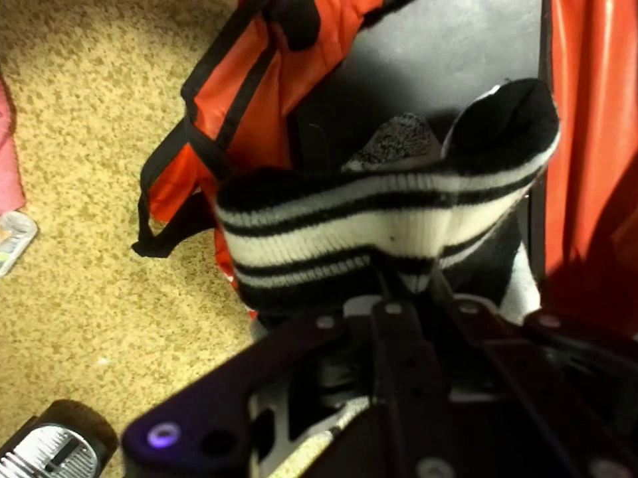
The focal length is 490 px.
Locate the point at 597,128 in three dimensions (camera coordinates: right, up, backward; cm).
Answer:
(21.8, 8.7, -38.3)

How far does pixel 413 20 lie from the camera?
0.397 m

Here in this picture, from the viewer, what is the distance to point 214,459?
86 millimetres

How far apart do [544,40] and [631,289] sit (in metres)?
0.205

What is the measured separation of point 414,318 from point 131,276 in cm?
45.5

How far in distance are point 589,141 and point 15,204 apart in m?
0.537

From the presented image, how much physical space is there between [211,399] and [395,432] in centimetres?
3.6

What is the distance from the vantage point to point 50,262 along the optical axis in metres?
0.526

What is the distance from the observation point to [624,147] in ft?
1.246

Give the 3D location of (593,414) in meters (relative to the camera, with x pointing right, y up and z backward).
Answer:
(0.046, -0.029, -0.082)

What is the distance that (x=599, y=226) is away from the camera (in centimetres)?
40.3

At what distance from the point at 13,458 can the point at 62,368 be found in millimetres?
100

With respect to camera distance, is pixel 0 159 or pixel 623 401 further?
pixel 0 159

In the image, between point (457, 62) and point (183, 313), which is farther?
point (183, 313)

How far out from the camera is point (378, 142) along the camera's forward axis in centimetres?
41.9

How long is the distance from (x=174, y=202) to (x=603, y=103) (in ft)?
1.217

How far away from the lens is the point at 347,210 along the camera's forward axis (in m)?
0.137

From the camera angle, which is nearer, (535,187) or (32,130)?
(535,187)

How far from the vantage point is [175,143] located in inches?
17.49

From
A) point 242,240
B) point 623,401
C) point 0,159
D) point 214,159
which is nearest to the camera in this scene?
point 623,401

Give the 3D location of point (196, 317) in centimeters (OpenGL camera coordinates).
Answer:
(-13.3, -8.5, -52.7)

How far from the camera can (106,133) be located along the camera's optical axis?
471mm

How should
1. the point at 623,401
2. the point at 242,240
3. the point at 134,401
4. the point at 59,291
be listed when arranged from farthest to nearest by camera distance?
the point at 134,401 → the point at 59,291 → the point at 242,240 → the point at 623,401
